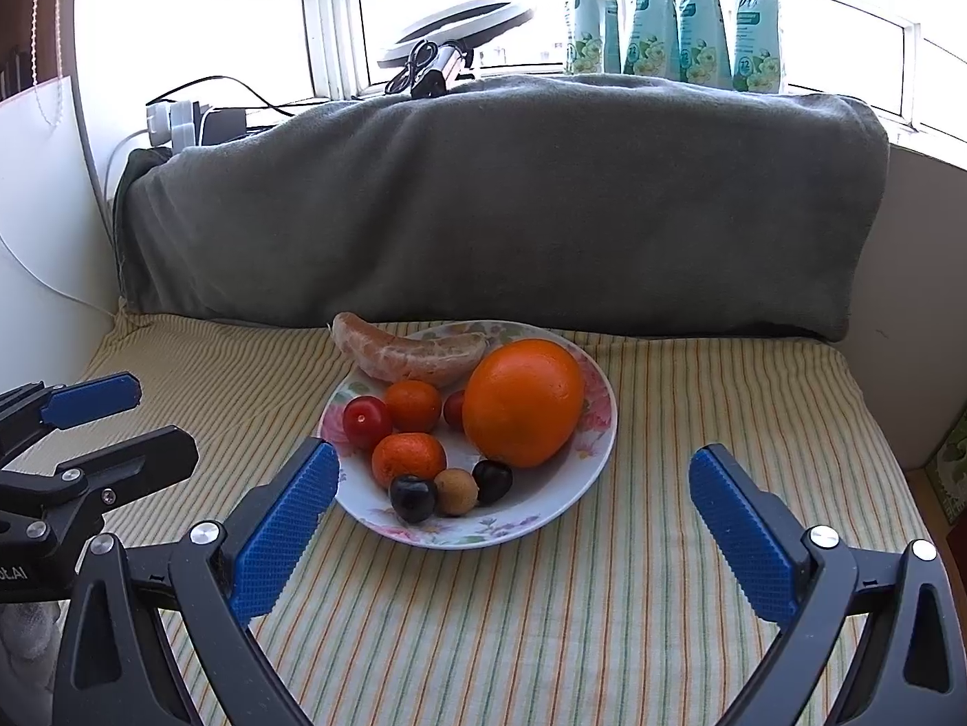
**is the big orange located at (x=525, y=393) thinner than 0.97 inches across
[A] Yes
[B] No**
B

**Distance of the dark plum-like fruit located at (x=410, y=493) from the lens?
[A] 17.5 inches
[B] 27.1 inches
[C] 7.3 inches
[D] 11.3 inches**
C

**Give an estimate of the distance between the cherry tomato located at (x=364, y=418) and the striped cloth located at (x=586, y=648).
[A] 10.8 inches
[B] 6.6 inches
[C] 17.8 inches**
B

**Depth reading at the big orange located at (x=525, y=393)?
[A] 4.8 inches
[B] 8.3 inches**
B

